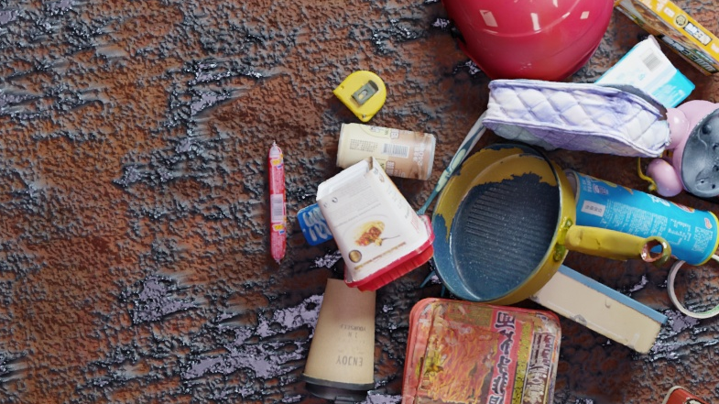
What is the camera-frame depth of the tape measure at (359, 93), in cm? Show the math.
Edges: (347, 76), (380, 109)
Actual span across the line of sight ≈ 5.8 cm
Span in the image = √((380 − 347)² + (109 − 76)²) = 47 px
Focal length ≈ 840 px
Depth = focal length × actual span ÷ span in the image = 840 × 5.8 ÷ 47 = 103.7 cm
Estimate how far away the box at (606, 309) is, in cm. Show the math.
Edges: (546, 283), (656, 337)
Actual span across the line of sight ≈ 15.3 cm
Span in the image = √((656 − 546)² + (337 − 283)²) = 123 px
Depth = focal length × actual span ÷ span in the image = 840 × 15.3 ÷ 123 = 104.5 cm
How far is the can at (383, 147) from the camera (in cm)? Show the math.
Edges: (338, 143), (434, 157)
Actual span across the line of sight ≈ 11.9 cm
Span in the image = √((434 − 338)² + (157 − 143)²) = 97 px
Depth = focal length × actual span ÷ span in the image = 840 × 11.9 ÷ 97 = 103.1 cm
